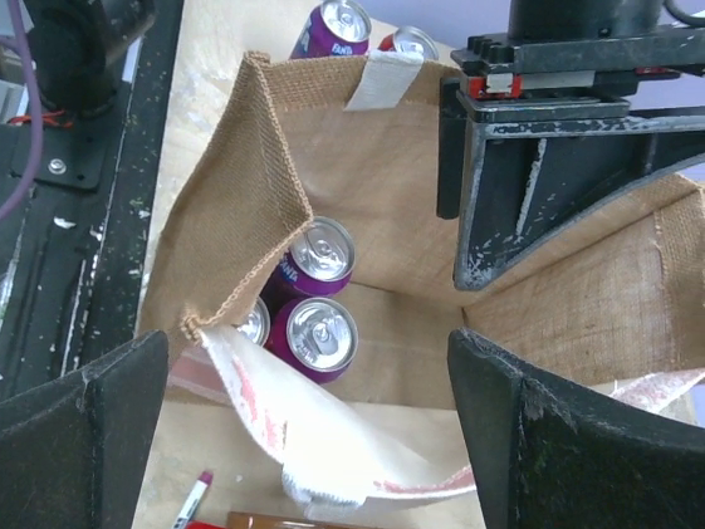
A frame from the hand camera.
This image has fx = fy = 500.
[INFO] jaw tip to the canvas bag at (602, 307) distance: 0.305 m.
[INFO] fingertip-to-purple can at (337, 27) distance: 0.405 m.
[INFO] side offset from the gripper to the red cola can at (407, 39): 0.098 m to the right.
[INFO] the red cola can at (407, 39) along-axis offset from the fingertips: 0.418 m.
